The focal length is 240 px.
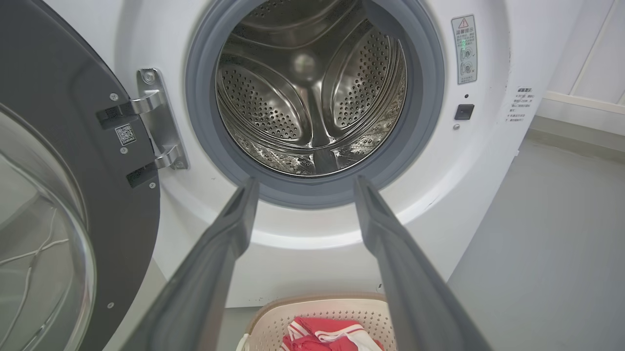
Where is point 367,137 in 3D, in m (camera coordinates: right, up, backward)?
(0.168, 0.094, -0.715)

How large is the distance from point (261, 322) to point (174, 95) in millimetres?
405

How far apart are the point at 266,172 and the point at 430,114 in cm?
28.3

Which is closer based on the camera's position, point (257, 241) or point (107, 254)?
point (107, 254)

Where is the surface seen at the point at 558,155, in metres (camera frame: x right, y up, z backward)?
(1.237, 0.065, -1.151)

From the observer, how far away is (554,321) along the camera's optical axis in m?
0.532

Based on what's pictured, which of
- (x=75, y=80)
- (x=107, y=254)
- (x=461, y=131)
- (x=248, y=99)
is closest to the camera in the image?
(x=75, y=80)

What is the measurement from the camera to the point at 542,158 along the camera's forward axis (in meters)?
1.134

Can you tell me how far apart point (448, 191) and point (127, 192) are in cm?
45.6

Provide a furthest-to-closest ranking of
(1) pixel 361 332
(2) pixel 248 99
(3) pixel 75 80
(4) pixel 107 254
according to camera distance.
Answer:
(2) pixel 248 99 → (1) pixel 361 332 → (4) pixel 107 254 → (3) pixel 75 80

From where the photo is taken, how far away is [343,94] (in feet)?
2.353

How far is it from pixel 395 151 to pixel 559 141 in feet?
4.808

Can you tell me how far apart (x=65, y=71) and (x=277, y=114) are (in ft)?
1.819

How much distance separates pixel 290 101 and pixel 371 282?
20.73 inches

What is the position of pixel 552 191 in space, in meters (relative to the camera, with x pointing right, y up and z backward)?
(0.965, -0.092, -0.925)

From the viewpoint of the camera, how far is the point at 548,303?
0.568 metres

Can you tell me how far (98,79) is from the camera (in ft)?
0.752

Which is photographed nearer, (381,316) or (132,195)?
(132,195)

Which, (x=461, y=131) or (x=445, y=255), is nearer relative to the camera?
(x=461, y=131)

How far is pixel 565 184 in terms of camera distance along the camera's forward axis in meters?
0.963

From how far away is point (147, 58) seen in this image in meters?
0.284

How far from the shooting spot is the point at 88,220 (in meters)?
0.249

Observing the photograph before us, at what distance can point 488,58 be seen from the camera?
0.298 metres
